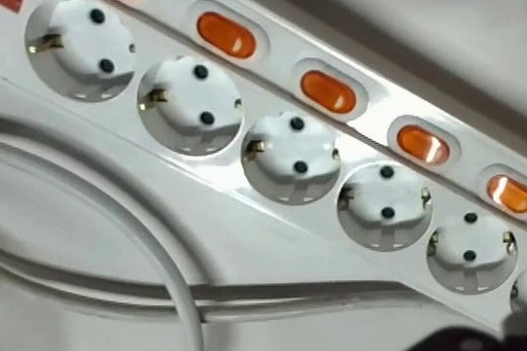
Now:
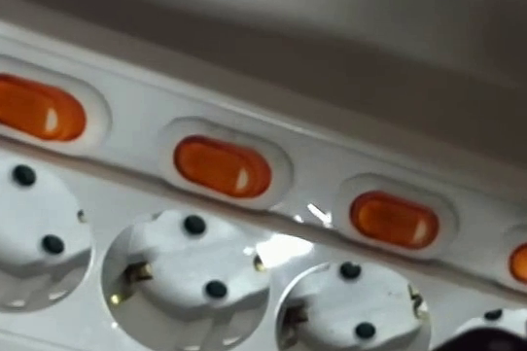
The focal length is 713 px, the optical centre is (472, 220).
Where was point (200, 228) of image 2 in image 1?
[300, 126]
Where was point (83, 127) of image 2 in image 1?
[252, 52]
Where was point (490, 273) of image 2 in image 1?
[474, 189]
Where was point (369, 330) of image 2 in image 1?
[391, 213]
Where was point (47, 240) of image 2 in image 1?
[203, 114]
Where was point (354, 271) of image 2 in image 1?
[389, 173]
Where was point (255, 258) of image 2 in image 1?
[333, 151]
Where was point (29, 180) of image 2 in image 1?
[203, 75]
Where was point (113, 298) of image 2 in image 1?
[244, 158]
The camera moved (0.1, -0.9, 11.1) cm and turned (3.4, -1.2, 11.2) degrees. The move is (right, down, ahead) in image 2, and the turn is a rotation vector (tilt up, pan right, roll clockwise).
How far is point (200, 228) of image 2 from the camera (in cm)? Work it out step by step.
Match in image 1: (300, 126)
Lens distortion: small
Corrected for the turn = (300, 126) rotated by (-3.4, 1.2, -11.2) degrees = (306, 202)
Parallax in x = 306 - 200 = 106 px
Pixels from centre = 306 - 472 = -166 px
Depth = (focal length × move right - pixels from centre × move ahead) / parallax = (713 × 0.1 - (-166) × 11.1) / 106 = (71.3 - (-1842.6)) / 106 = 1913.9 / 106 = 18.1 cm
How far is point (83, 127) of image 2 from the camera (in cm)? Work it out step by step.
Match in image 1: (252, 52)
Lens distortion: small
Corrected for the turn = (252, 52) rotated by (-3.4, 1.2, -11.2) degrees = (247, 140)
Parallax in x = 247 - 83 = 164 px
Pixels from centre = 247 - 472 = -225 px
Depth = (focal length × move right - pixels from centre × move ahead) / parallax = (713 × 0.1 - (-225) × 11.1) / 164 = (71.3 - (-2497.5)) / 164 = 2568.8 / 164 = 15.7 cm
